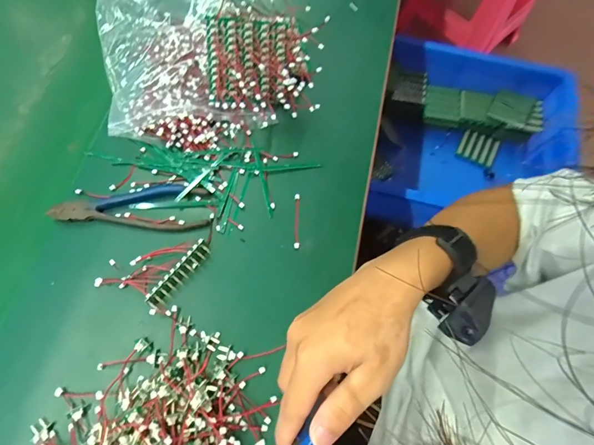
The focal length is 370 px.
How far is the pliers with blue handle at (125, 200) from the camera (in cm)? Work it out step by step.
Edge pixels: (53, 219), (212, 219)
Physical span ~ 15.7 cm
Apparent span = 212 - 53 = 159 px
Depth = focal length * physical span / apparent span = 370 * 15.7 / 159 = 36.5 cm
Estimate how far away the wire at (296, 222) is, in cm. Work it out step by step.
Edge pixels: (297, 193), (296, 249)
Physical span ~ 5.7 cm
Apparent span = sqrt((297 - 296)**2 + (249 - 193)**2) = 56 px
Depth = focal length * physical span / apparent span = 370 * 5.7 / 56 = 37.7 cm
